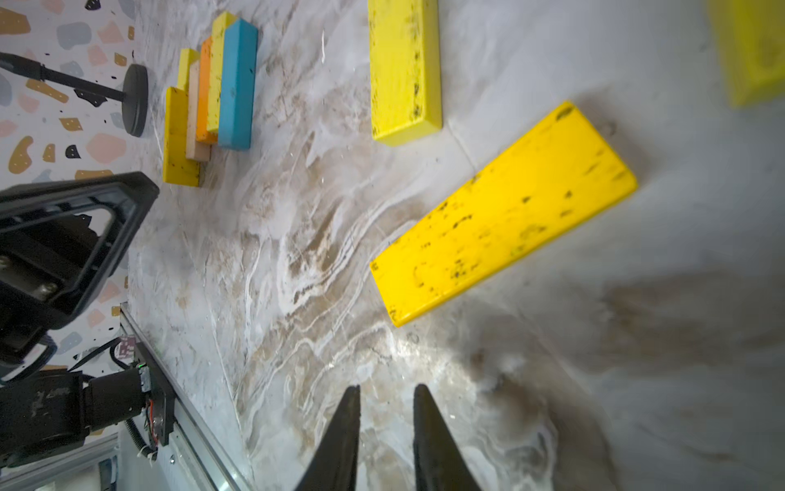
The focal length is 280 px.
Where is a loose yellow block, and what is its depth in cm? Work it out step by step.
Position in the image: (501, 213)
Endpoints: (462, 186), (521, 258)
Size in the image = sqrt((521 - 462)^2 + (258 - 186)^2) = 93 px
True size ≈ 3.0 cm
Distance = focal length * true size / size in the image = 280 * 3.0 / 93 = 9.0 cm
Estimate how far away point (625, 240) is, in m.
0.081
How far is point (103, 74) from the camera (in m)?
0.561
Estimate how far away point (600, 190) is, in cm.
7.3
